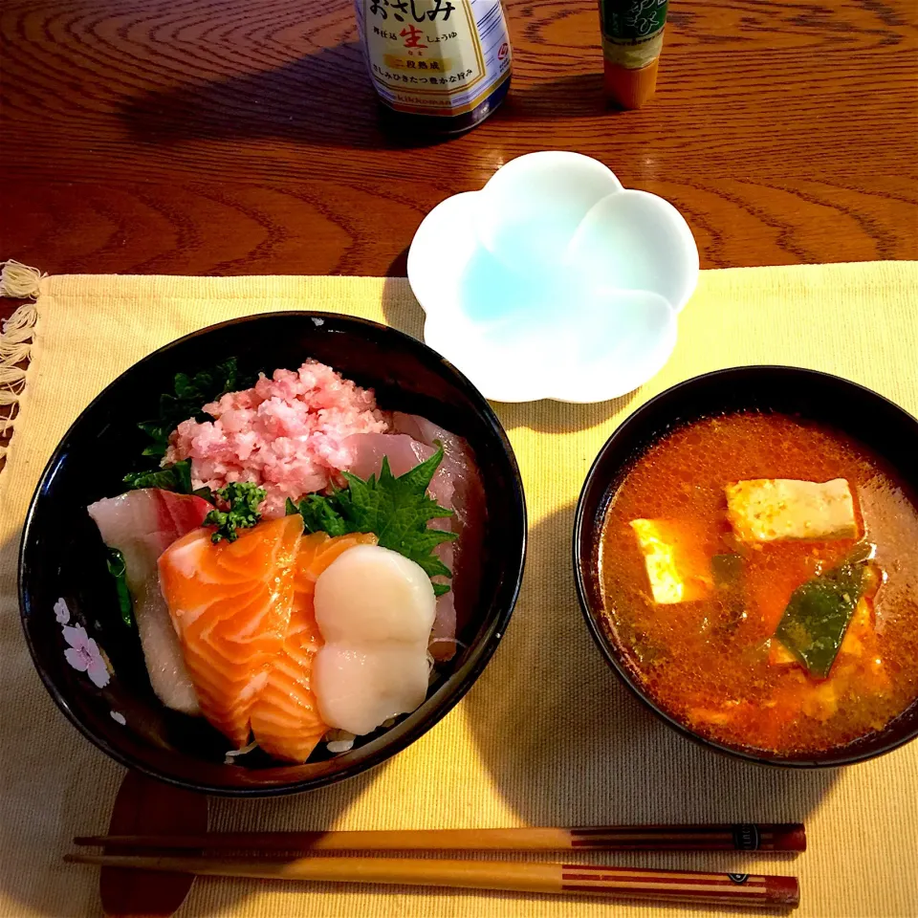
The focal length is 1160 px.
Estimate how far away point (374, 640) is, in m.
0.341
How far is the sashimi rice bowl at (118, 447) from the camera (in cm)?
35.9
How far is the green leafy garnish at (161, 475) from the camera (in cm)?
37.9
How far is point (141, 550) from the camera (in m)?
0.366
